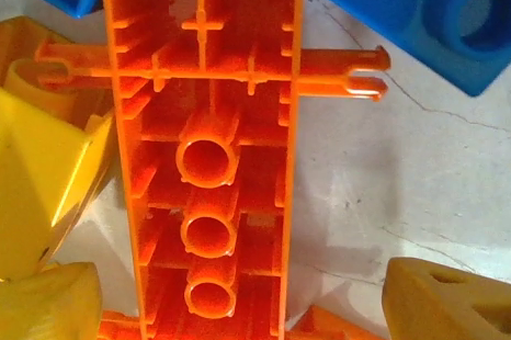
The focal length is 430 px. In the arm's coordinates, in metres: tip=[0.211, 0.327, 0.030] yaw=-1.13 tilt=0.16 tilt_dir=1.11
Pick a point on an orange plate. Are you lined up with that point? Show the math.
Orange plate: at (206, 162)
Going straight down, the gripper lands at: (240, 283)
Offset right in the image ≈ -0.006 m
Offset up in the image ≈ 0.030 m
Image right, in the arm's axes = (cos(yaw), sin(yaw)) = (cos(-1.13), sin(-1.13)) = (0.427, -0.904)
Image up, in the arm's axes = (-sin(yaw), cos(yaw)) = (0.904, 0.427)
Move = offset right × image right + offset up × image up = -0.006 × (0.427, -0.904) + 0.030 × (0.904, 0.427) = (0.025, 0.018) m
New position = tip + move = (0.211, 0.327) + (0.025, 0.018) = (0.236, 0.345) m
Distance to move = √(0.025² + 0.018²) = 0.031 m
Lined up (within 0.02 m)? 0.031 ≥ 0.02, so no
